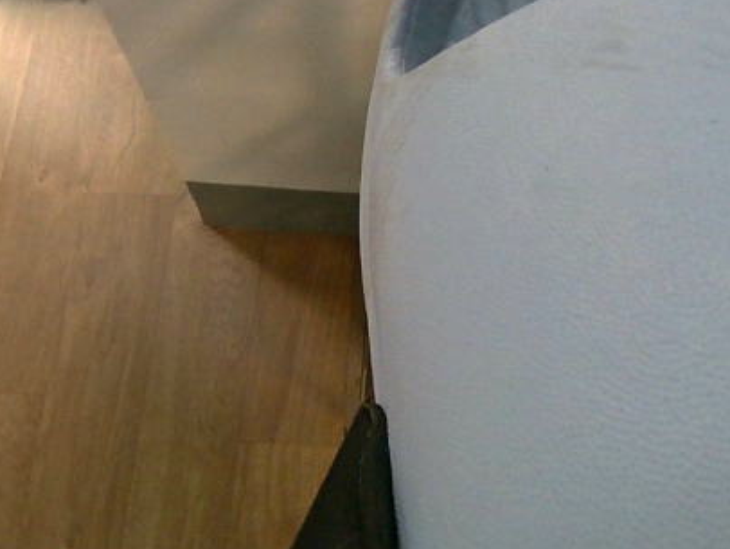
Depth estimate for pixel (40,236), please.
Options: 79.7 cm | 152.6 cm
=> 79.7 cm
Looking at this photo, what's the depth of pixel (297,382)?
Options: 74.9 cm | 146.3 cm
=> 74.9 cm
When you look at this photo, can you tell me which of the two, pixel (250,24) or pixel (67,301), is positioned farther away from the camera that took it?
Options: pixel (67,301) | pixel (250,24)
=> pixel (67,301)
